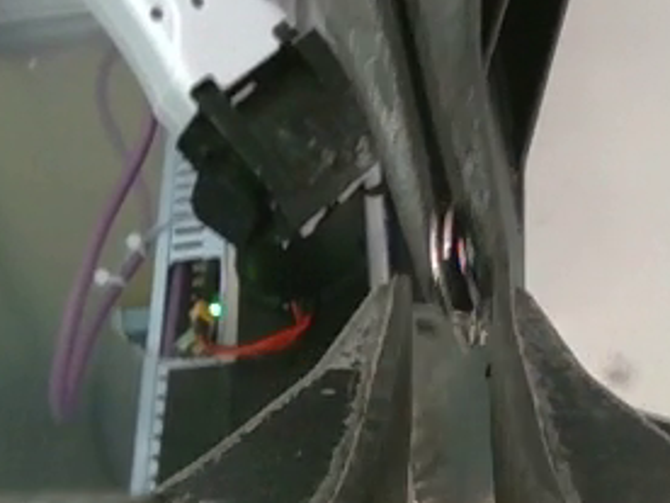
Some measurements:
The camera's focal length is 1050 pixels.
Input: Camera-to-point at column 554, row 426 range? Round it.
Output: Approx. 9 cm
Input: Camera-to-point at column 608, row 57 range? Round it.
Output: Approx. 65 cm
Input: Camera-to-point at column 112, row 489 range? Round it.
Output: Approx. 51 cm
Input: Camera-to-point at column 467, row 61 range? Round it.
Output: Approx. 15 cm
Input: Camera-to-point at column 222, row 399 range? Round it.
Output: Approx. 53 cm
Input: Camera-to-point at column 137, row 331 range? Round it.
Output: Approx. 57 cm
